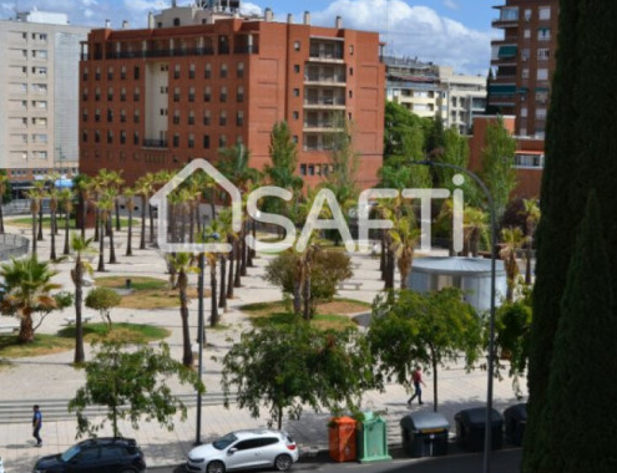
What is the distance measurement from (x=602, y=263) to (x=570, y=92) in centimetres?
438

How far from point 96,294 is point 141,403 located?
56.1 feet

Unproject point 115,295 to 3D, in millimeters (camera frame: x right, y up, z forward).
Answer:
(-8209, -2516, 44287)

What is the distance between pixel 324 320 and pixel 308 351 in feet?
67.1

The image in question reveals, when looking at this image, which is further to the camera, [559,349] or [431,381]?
[431,381]

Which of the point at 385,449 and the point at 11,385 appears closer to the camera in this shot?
the point at 385,449

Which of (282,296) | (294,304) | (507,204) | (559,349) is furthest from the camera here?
(507,204)

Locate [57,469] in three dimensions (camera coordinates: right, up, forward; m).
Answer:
(-6.16, -5.74, 25.65)

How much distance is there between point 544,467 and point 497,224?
179ft

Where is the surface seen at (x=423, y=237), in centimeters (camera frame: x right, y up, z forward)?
(833, -5, 7568)

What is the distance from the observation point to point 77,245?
4215cm

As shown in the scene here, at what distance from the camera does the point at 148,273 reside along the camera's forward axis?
210ft

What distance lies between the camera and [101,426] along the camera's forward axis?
27819 millimetres

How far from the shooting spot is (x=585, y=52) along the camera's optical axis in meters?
19.8

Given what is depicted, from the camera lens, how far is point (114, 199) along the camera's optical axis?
78631mm

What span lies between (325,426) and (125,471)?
25.7ft

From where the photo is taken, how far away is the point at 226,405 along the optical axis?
95.9 ft

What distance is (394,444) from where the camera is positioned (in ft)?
101

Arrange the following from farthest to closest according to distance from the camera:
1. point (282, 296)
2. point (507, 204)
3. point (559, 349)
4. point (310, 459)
point (507, 204), point (282, 296), point (310, 459), point (559, 349)

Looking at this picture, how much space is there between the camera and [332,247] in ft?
241

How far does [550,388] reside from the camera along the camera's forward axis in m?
17.6

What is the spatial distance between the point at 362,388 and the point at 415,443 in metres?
2.14

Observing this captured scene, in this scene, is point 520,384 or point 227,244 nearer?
point 520,384
